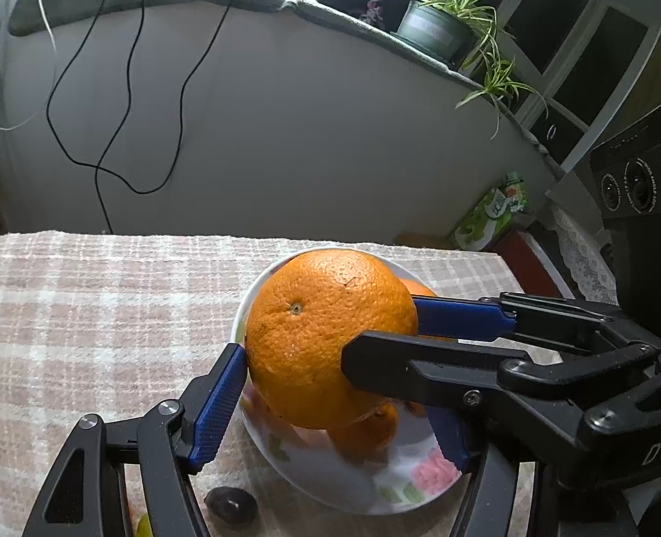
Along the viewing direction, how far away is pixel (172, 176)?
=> Approximately 0.440 m.
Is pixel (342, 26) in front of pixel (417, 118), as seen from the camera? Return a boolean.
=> True
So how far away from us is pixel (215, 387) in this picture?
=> About 0.085 m.
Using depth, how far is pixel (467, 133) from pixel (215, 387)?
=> Roughly 0.693 m in a straight line.
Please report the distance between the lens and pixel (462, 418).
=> 0.067 m or so.
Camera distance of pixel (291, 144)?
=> 0.480 m or so.
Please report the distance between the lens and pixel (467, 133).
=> The depth is 0.576 m.
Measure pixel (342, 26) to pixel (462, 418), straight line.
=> 0.472 m
